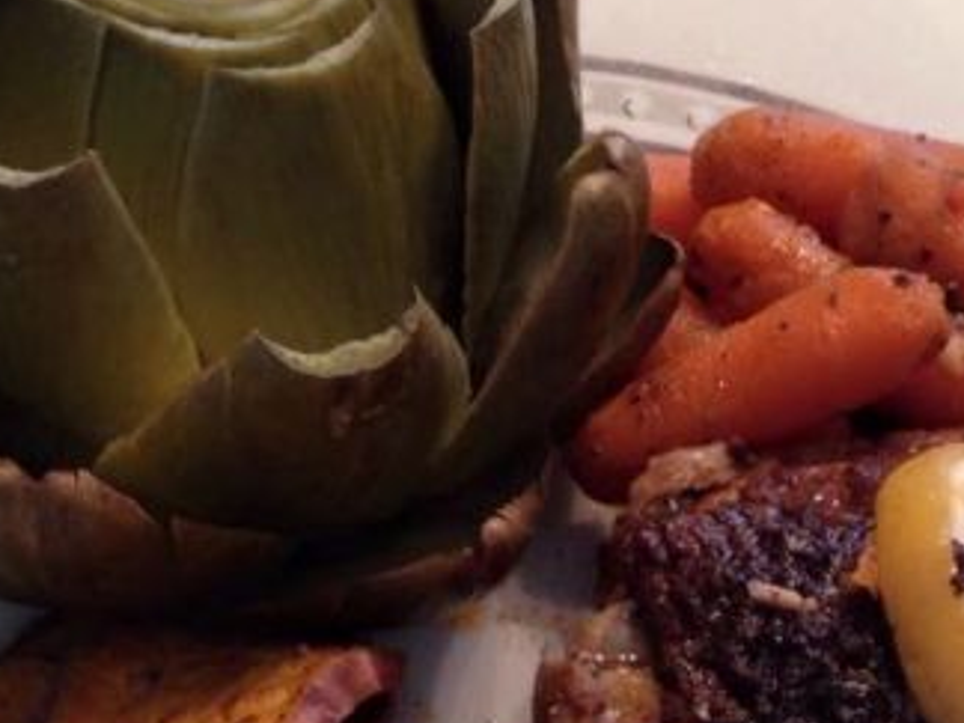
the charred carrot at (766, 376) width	0.02 meters
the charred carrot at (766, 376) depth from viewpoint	0.47 meters
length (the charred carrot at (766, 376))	0.06 meters
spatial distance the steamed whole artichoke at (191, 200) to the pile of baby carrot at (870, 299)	0.11 meters
